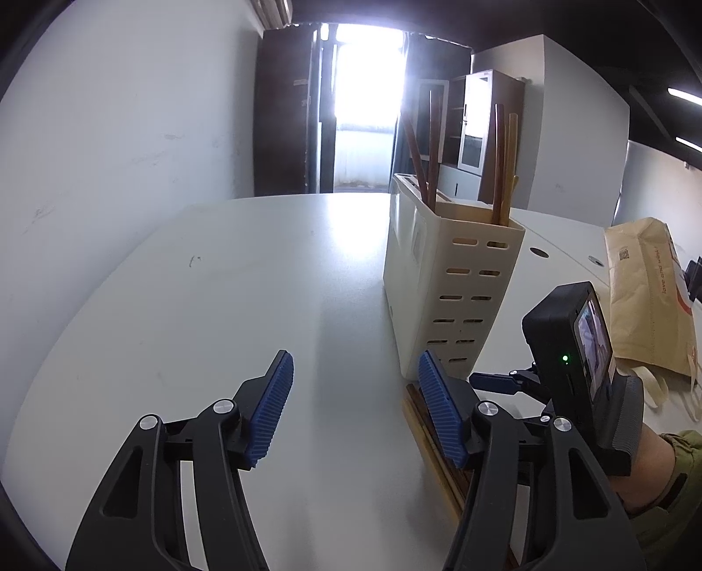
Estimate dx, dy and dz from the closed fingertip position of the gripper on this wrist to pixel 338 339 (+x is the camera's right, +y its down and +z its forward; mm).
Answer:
(-17, 21, 170)

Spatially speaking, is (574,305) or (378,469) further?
(378,469)

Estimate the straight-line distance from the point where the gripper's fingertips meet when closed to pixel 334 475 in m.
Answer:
0.117

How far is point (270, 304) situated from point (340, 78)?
2951 mm

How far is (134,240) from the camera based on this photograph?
524 mm

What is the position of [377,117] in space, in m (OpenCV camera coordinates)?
(0.256, -1.889, 2.508)

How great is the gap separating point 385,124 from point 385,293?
286.1 cm

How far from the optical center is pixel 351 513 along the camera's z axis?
0.478ft

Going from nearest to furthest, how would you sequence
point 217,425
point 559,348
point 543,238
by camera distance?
point 217,425, point 559,348, point 543,238

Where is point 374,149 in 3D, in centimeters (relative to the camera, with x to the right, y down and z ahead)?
(22.8, -158.2, 272.8)

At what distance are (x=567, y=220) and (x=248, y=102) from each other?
6.602 feet

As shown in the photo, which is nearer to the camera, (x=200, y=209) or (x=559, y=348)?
(x=559, y=348)

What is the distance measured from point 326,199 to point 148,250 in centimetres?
51.4

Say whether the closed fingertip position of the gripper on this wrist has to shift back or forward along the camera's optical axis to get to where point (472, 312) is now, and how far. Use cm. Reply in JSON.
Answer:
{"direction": "forward", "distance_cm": 6.3}

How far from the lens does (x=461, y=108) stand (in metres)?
1.962

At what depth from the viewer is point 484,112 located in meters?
1.681

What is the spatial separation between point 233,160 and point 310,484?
1.600m

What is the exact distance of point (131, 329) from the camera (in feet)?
0.890

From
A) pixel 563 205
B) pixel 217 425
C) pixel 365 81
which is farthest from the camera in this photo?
pixel 365 81

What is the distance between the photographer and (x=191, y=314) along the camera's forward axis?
31.1 cm

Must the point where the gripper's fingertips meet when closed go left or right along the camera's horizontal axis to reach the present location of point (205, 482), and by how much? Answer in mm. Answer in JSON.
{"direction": "left", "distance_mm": 35}

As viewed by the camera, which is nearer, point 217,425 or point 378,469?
point 217,425

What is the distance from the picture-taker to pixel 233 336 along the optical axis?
289mm

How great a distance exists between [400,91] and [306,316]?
9.275 ft

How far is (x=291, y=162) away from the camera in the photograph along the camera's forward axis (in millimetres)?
1834

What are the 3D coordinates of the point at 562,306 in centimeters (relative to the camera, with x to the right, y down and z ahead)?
(10.9, 0.9, 11.0)

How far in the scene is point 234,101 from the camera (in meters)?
1.132
